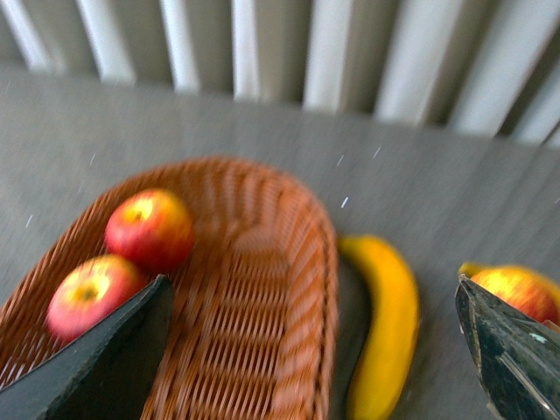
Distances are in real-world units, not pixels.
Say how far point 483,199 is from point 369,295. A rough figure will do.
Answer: Straight line: 0.24 m.
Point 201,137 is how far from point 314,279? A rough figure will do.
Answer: About 0.35 m.
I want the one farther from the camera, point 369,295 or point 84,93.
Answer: That's point 84,93.
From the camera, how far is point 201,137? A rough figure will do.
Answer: Its depth is about 0.55 m.
